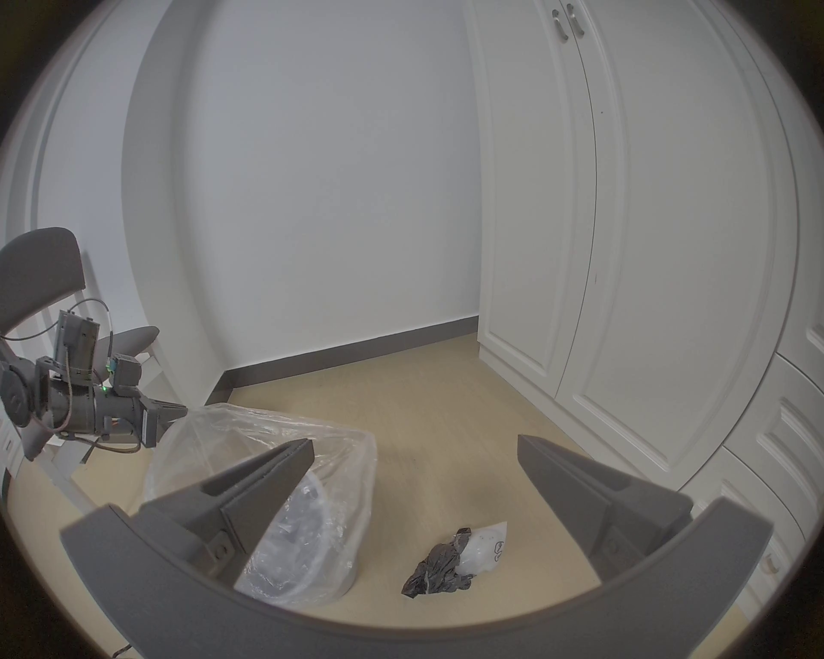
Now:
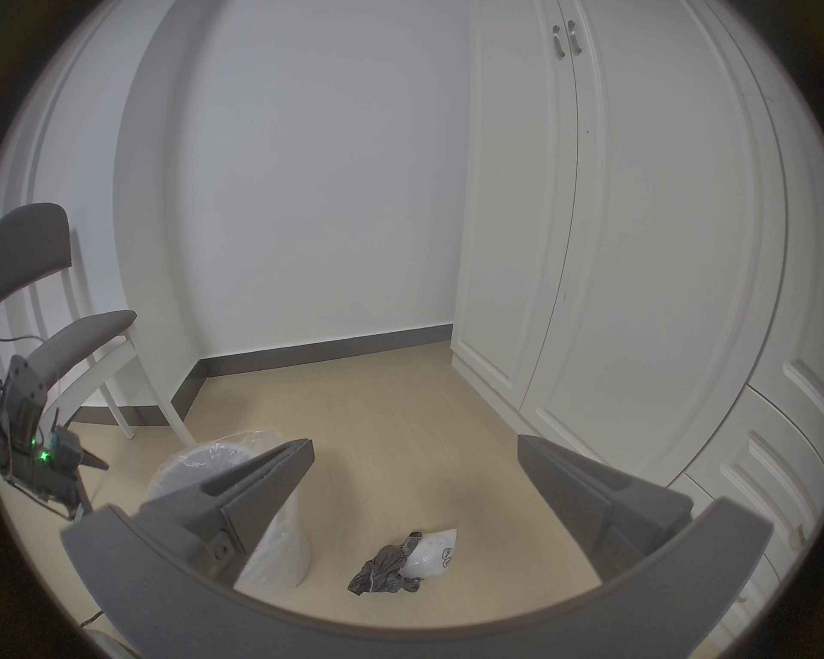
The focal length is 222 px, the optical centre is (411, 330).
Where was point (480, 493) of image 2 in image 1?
[523, 484]
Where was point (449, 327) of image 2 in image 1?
[475, 319]
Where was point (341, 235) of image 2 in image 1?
[359, 235]
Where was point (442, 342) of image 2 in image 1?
[468, 335]
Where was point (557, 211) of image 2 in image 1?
[580, 193]
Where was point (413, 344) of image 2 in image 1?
[438, 340]
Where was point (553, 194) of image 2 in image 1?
[575, 177]
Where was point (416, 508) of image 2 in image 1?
[461, 504]
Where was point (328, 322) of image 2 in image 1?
[352, 324]
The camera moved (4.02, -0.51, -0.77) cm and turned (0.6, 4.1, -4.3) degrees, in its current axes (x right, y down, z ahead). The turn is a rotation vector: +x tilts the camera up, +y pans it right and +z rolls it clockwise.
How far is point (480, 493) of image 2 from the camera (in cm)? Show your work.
Match in image 1: (523, 484)
Lens distortion: too large to triangulate
Estimated depth ≈ 44.9 cm
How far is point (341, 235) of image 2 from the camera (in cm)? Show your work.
Match in image 1: (359, 235)
Lens distortion: small
With the camera's turn undone = (359, 235) rotated by (-0.6, -4.1, 4.3) degrees = (350, 232)
Parallax in x = 350 − 341 = 9 px, too small to triangulate
Estimated depth ≈ 76.2 cm
